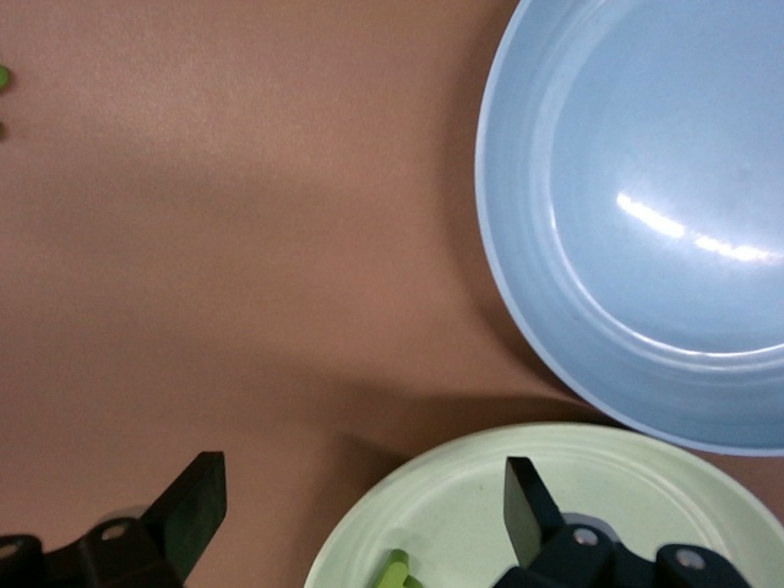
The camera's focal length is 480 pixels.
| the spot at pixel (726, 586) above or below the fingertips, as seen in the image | below |
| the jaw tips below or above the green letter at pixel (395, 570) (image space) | above |
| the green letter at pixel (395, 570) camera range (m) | 0.19 |
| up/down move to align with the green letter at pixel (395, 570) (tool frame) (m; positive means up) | -0.05 |
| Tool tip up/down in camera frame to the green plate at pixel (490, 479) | down |
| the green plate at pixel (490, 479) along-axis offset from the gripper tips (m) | 0.03 |
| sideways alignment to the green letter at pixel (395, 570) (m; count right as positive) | +0.01 |
